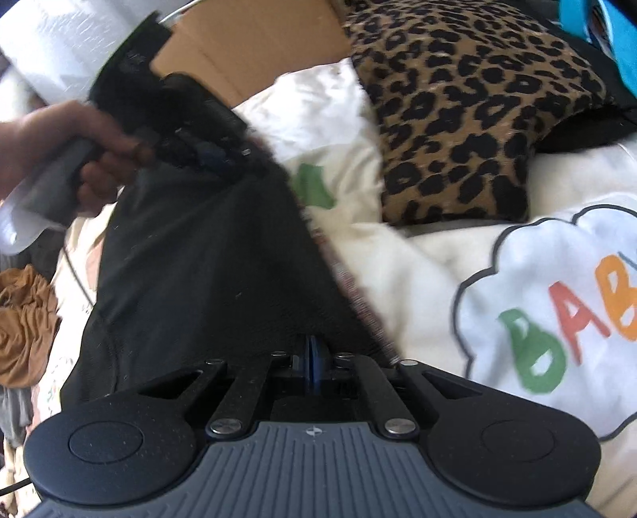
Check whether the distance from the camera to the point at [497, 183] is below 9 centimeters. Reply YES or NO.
NO.
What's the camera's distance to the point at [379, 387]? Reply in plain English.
It's 7.3 centimeters away.
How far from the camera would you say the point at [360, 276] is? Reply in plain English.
That's 16.5 centimeters.
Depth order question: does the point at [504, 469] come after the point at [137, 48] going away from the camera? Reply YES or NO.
NO.
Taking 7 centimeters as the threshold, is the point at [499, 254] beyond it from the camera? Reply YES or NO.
YES.
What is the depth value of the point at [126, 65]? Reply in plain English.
About 12.0 centimeters from the camera.
